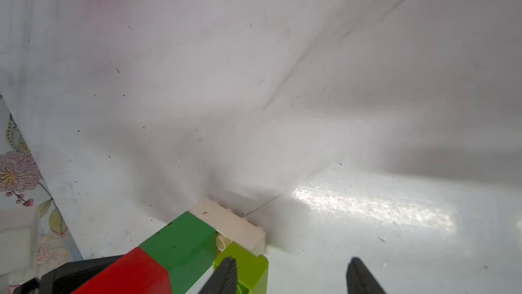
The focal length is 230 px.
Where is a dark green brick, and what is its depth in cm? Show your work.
Pixel: (180, 246)
Edges: (166, 225), (202, 275)
Apparent span = sqrt((202 - 166)^2 + (275 - 225)^2) = 62 px
Physical span: about 4.3 cm
Distance = focal length * physical span / apparent span = 230 * 4.3 / 62 = 16.0 cm
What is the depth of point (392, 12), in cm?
9.4
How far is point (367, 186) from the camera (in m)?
0.12
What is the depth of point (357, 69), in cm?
10.8
